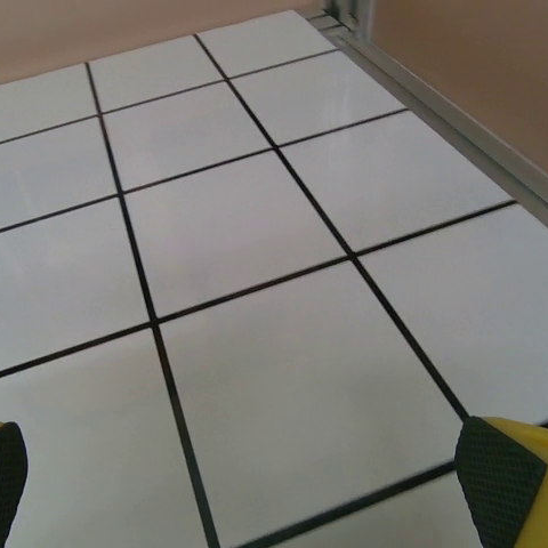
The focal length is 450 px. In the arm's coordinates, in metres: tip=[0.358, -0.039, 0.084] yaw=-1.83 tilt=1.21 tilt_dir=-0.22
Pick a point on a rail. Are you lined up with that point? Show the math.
Rail: at (460, 137)
Going straight down, the gripper lands at: (268, 535)
Offset right in the picture ≈ 0.131 m
Offset up in the picture ≈ 0.209 m
Picture right, in the arm's axes = (cos(yaw), sin(yaw)) = (cos(-1.83), sin(-1.83)) = (-0.256, -0.967)
Picture up, in the arm's axes = (-sin(yaw), cos(yaw)) = (0.967, -0.256)
Move = offset right × picture right + offset up × picture up = 0.131 × (-0.256, -0.967) + 0.209 × (0.967, -0.256) = (0.169, -0.180) m
New position = tip + move = (0.358, -0.039) + (0.169, -0.180) = (0.527, -0.219) m
Length of the move = √(0.169² + (-0.180)²) = 0.247 m
Lined up (within 0.02 m)? 0.247 ≥ 0.02, so no
